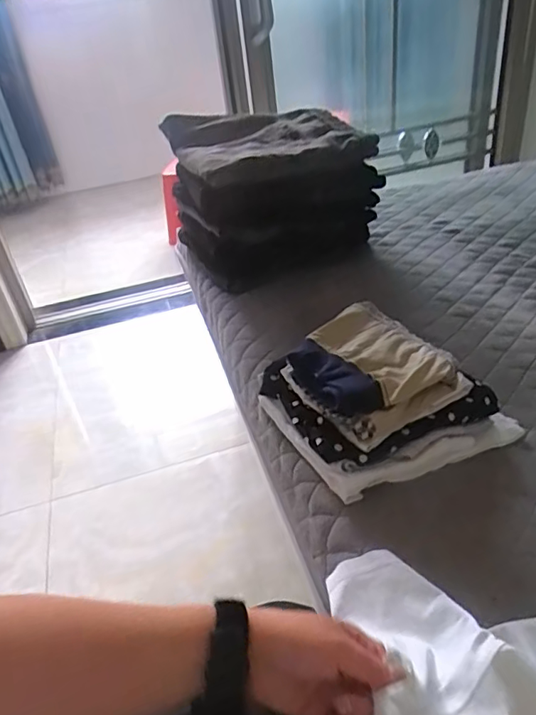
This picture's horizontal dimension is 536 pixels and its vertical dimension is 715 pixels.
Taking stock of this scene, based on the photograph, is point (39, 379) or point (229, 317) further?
point (39, 379)

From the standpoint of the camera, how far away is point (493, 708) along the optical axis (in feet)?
1.218

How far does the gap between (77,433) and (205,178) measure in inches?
35.15

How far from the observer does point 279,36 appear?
176.3cm

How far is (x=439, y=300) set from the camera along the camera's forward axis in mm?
928

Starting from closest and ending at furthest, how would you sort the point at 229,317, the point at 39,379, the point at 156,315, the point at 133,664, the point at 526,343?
1. the point at 133,664
2. the point at 526,343
3. the point at 229,317
4. the point at 39,379
5. the point at 156,315

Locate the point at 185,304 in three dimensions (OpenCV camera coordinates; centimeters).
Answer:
(-32.5, -20.8, 209.1)

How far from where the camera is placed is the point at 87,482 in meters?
1.360

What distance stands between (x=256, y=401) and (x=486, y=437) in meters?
0.304

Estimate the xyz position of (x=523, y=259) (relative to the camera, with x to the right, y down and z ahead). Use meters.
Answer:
(0.496, -0.190, 1.034)

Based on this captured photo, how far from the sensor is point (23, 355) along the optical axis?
1.890m

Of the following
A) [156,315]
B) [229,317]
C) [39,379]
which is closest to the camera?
[229,317]

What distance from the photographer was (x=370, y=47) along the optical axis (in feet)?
7.099

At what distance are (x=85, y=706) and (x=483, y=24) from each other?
2318 millimetres

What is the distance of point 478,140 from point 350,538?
6.924 ft

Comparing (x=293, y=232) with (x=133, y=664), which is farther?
(x=293, y=232)

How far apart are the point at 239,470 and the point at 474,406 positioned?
0.769 meters

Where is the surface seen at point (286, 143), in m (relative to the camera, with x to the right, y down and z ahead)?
(0.035, -0.401, 1.001)

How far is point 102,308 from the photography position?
2.125 meters

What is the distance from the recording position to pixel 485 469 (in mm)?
613

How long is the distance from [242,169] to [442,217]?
1.754ft

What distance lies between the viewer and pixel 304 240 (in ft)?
3.255
